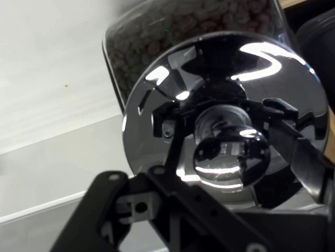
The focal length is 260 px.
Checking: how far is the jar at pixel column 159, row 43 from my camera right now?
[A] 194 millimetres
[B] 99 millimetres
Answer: [A] 194 millimetres
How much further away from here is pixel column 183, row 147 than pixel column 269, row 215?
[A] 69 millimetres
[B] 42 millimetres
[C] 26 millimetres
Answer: [A] 69 millimetres
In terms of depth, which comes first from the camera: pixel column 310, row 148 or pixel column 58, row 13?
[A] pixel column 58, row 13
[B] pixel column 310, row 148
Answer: [B] pixel column 310, row 148
